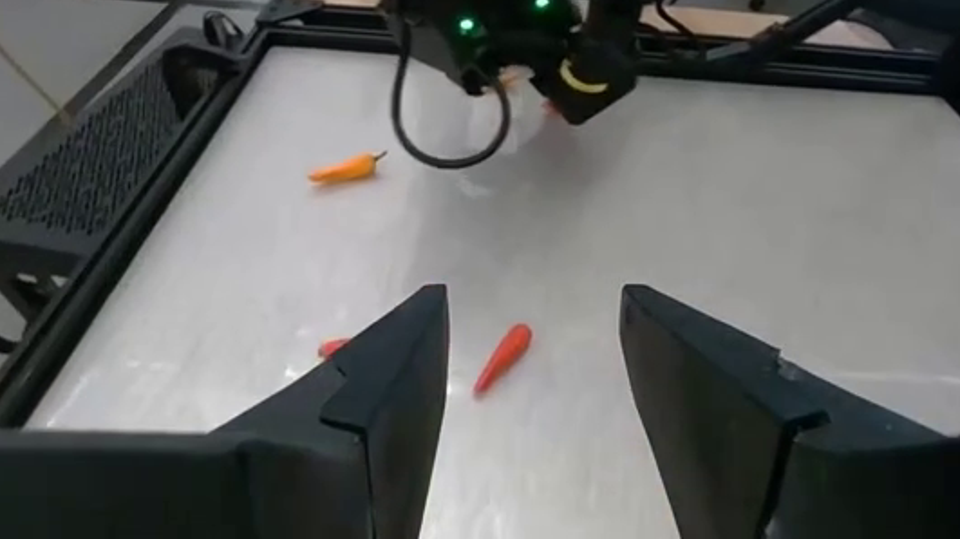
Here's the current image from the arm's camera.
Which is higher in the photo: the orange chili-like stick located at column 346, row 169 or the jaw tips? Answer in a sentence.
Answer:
The orange chili-like stick located at column 346, row 169 is higher in the photo.
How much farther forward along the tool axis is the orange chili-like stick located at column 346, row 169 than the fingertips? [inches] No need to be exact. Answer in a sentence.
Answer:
Measured along the approach axis, the fingertips are short of the orange chili-like stick located at column 346, row 169 by 14 inches.
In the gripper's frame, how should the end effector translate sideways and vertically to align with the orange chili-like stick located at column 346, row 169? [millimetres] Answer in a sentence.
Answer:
To line the gripper up with the orange chili-like stick located at column 346, row 169 in its own frame, it should move 125 millimetres left and 69 millimetres down.
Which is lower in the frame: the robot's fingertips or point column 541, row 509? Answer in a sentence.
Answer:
In the frame, point column 541, row 509 appears lower than the robot's fingertips.
